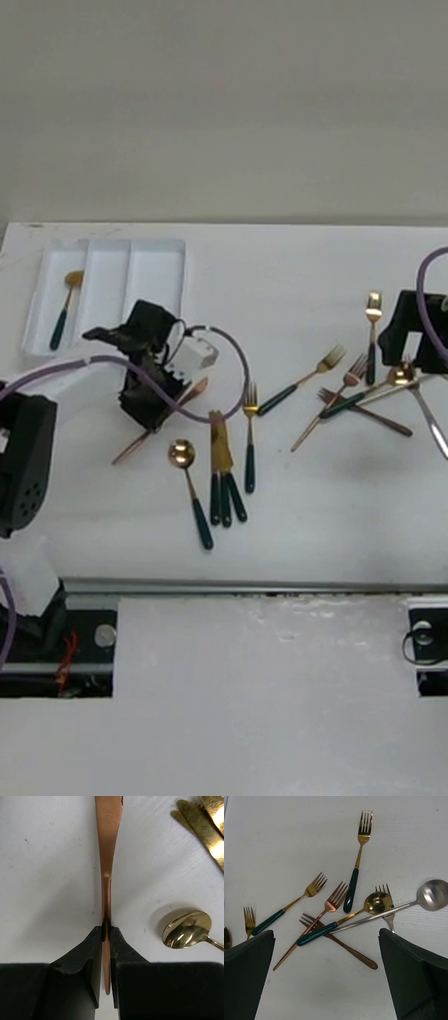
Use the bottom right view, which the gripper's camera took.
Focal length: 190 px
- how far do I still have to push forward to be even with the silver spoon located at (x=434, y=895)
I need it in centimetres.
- about 12.1 centimetres
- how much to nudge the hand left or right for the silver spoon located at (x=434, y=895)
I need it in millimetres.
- right by 167 millimetres
